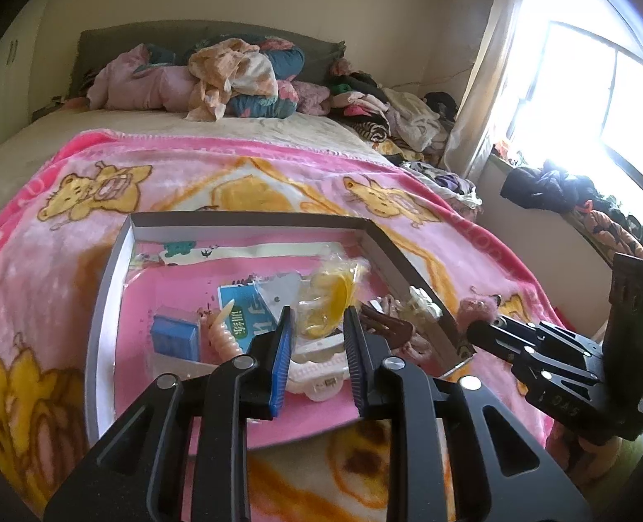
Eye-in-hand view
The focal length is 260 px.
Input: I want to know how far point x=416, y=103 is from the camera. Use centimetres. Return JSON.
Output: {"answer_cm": 154.5}
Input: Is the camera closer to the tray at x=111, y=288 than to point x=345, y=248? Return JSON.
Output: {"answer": true}
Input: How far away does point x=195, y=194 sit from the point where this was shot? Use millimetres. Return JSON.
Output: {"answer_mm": 337}
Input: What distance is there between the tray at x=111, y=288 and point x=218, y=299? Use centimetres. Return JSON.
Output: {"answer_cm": 9.8}
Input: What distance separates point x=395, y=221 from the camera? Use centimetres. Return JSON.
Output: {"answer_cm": 44.8}
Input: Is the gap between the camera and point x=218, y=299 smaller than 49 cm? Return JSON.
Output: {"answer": true}
